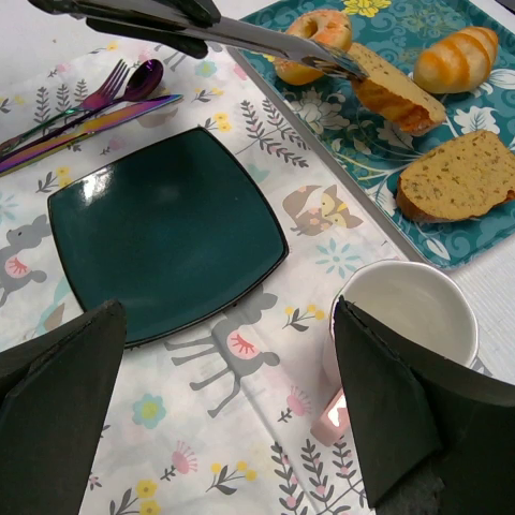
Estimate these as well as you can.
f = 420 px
Counting only the direction the gripper points, the bread at (469,174) is ahead of the jaw tips by 22 cm.
The glazed donut at (324,26) lies to the gripper's right.
Only counting the approach direction, the glazed donut at (324,26) is forward of the fingertip plane by 38 cm.
To line the gripper up with the bread at (469,174), it needs to move 21 cm right.
